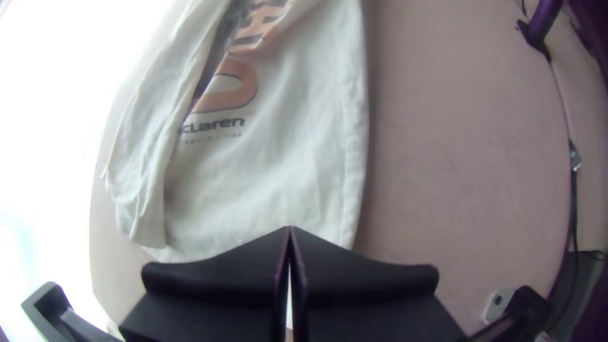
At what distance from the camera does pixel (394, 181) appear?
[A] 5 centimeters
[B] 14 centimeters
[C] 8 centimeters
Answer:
[B]
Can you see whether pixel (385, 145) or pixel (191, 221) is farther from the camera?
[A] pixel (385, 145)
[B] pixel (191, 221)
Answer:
[B]
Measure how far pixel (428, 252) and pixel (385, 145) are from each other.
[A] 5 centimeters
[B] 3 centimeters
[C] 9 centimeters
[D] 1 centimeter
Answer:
[C]
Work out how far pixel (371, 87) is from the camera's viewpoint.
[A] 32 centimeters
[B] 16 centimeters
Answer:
[B]
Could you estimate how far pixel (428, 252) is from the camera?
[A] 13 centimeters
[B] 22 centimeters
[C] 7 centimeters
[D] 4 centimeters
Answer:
[A]
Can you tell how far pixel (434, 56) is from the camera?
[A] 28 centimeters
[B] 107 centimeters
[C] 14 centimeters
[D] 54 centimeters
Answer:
[C]
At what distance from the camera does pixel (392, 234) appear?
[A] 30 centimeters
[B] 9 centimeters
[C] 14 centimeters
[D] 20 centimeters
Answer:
[C]
